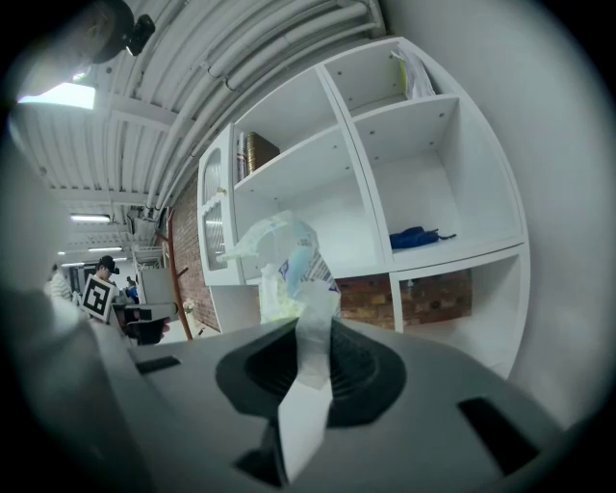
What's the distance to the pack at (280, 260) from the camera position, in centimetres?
Estimated at 12.1 centimetres.
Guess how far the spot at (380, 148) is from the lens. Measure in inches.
13.7 inches from the camera.
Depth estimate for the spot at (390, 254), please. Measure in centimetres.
It's about 23.8 centimetres away.
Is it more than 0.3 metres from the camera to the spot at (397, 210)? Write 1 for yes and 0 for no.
1
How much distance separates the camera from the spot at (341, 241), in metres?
Its depth is about 0.524 metres.
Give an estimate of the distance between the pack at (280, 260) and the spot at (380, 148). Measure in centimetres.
approx 43.2 centimetres
